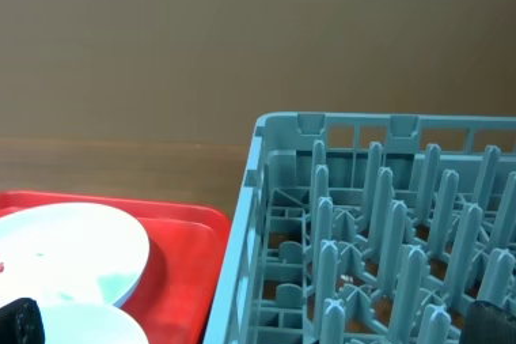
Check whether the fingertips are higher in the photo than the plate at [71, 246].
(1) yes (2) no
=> (2) no
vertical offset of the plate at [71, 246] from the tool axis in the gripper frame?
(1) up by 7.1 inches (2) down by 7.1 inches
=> (2) down by 7.1 inches
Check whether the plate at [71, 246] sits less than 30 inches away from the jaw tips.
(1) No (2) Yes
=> (2) Yes
